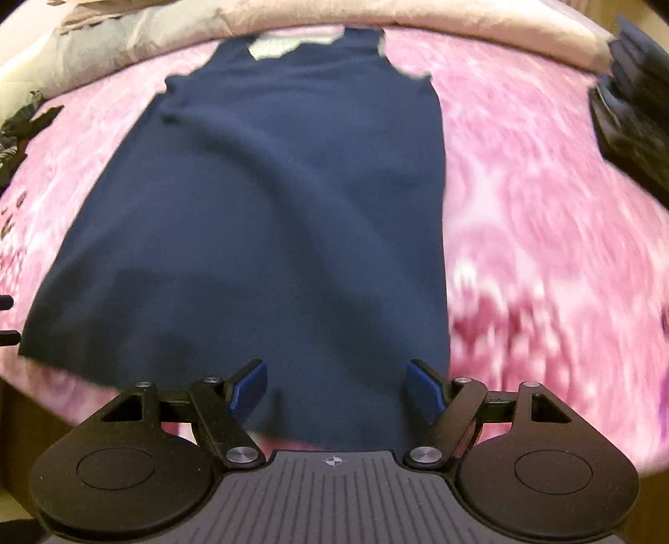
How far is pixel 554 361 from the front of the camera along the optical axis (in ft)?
0.696

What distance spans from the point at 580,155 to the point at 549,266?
219 mm

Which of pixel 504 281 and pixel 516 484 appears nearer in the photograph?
pixel 516 484

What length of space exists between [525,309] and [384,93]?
11.54 inches

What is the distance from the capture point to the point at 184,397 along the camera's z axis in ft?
0.277

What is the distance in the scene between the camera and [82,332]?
21.1 centimetres

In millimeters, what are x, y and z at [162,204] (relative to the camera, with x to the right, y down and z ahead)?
(-157, -79, 266)

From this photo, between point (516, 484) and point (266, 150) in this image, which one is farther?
point (266, 150)

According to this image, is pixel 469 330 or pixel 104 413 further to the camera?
pixel 469 330

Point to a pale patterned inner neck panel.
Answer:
(289, 43)

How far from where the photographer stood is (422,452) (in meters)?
0.058

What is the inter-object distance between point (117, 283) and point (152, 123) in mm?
256

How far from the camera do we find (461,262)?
257 mm

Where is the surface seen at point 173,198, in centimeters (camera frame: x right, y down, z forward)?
(-14.7, -8.5, 26.8)

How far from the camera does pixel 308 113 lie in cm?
30.9

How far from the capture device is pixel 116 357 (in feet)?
0.674

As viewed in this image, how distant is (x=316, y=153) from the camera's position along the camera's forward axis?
27.8 cm
